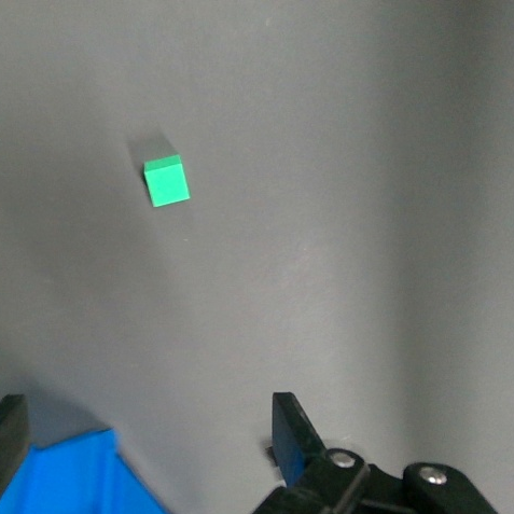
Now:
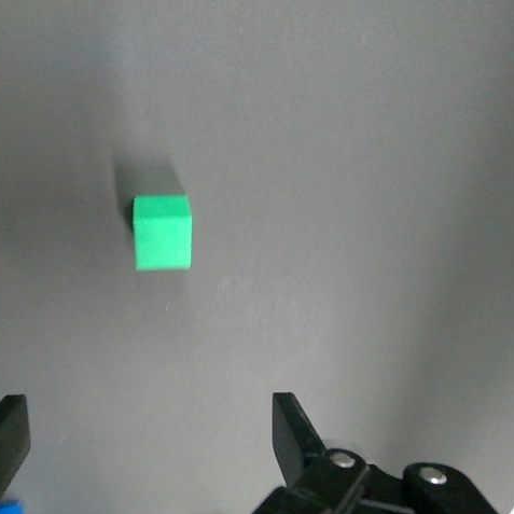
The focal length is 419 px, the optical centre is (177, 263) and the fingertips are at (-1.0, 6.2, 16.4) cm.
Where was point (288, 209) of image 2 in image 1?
[252, 150]
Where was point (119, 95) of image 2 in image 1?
[118, 97]
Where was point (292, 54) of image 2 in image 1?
[224, 43]
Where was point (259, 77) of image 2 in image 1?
[206, 63]
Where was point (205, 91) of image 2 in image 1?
[174, 81]
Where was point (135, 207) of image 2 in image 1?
[145, 167]
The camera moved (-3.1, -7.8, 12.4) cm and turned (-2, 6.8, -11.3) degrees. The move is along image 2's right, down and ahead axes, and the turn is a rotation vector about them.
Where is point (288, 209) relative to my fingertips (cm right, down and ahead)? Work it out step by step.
Same point in image 1: (252, 150)
Lens distortion: small
With the camera's turn undone = (252, 150) rotated by (2, -6.8, 11.3) degrees = (224, 148)
Shift in x = 224 − 288 = -64 px
Pixels from centre = 224 − 177 = 47 px
Depth = (focal length × move right − pixels from centre × move ahead) ÷ shift = (419 × (-3.1) − 47 × 12.4) ÷ (-64) = (-1298.9 − 582.8) ÷ (-64) = -1881.7 ÷ (-64) = 29.4 cm
Right of the camera = (x − centre x) × depth ÷ focal length = (288 − 177) × 29.4 ÷ 419 = 7.8 cm
Down from the camera = (y − centre y) × depth ÷ focal length = (209 − 263) × 29.4 ÷ 419 = -3.8 cm
From the fingertips = (right, down, depth) − fingertips = (7.8, -3.8, 29.4) − (-1.0, 6.2, 16.4) = (8.8, -10.0, 13.0) cm
Between the fingers? no
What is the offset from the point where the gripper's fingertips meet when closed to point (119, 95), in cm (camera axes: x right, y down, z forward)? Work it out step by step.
Same point in image 1: (118, 97)
Lens distortion: small
With the camera's turn undone = (118, 97) rotated by (2, -6.8, 11.3) degrees = (102, 63)
Shift in y = 63 − 95 = -32 px
Pixels from centre = 63 − 263 = -200 px
Depth = (focal length × move down − pixels from centre × move ahead) ÷ shift = (419 × (-7.8) − (-200) × 12.4) ÷ (-32) = (-3268.2 − (-2480)) ÷ (-32) = -788.2 ÷ (-32) = 24.6 cm
Right of the camera = (x − centre x) × depth ÷ focal length = (119 − 177) × 24.6 ÷ 419 = -3.4 cm
Down from the camera = (y − centre y) × depth ÷ focal length = (95 − 263) × 24.6 ÷ 419 = -9.9 cm
From the fingertips = (right, down, depth) − fingertips = (-3.4, -9.9, 24.6) − (-1.0, 6.2, 16.4) = (-2.4, -16.1, 8.2) cm
Between the fingers? no
